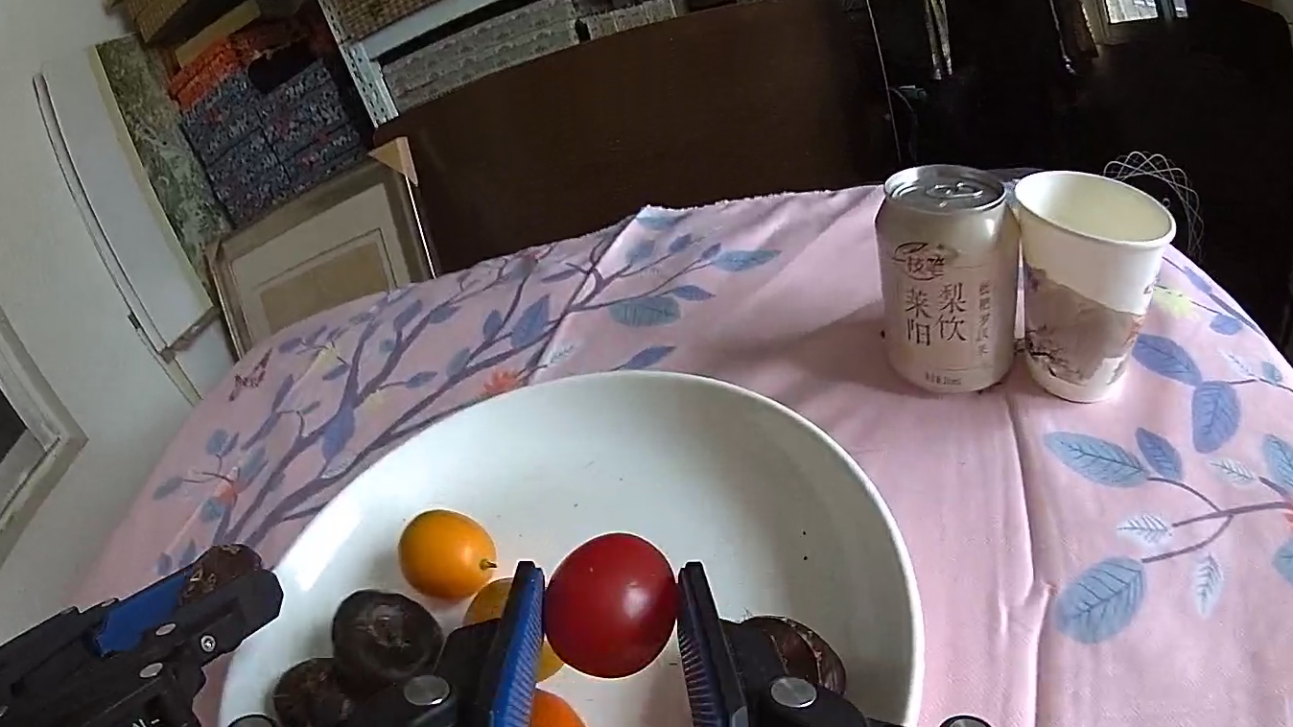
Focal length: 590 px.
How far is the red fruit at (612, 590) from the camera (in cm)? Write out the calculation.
Real size ≈ 3.1 cm
Edge pixels: (601, 677), (620, 532)
Size in the image = √((620 - 601)² + (677 - 532)²) = 146 px
Distance from the camera = focal length × real size / size in the image = 590 × 3.1 / 146 = 12.5 cm
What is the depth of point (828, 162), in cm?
86.6
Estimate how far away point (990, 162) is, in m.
0.727
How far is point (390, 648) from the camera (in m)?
0.189
